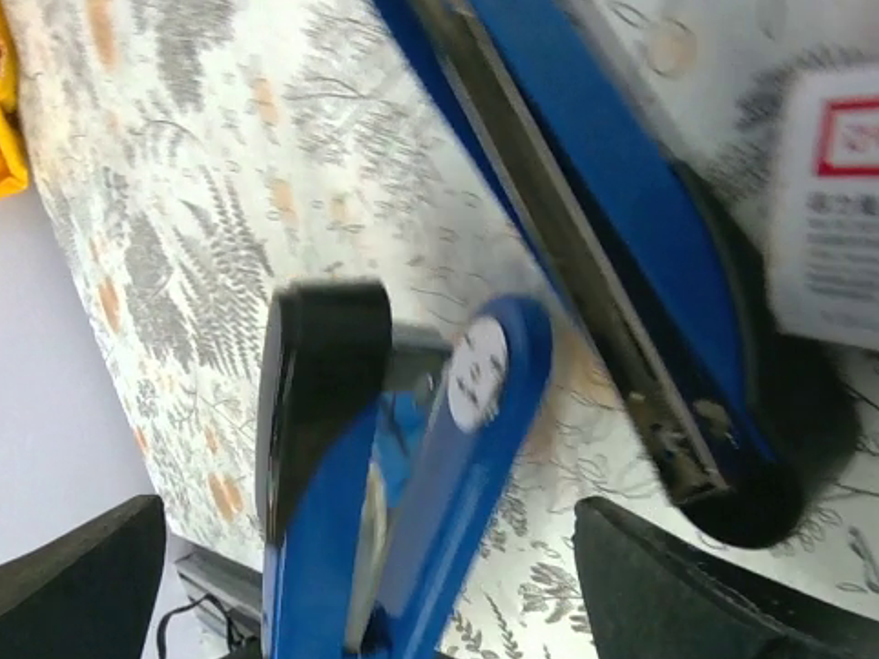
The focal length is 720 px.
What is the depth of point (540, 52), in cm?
12.7
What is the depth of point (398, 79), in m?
0.193
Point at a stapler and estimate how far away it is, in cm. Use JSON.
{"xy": [737, 406], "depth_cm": 11.1}
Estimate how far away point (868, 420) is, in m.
0.121
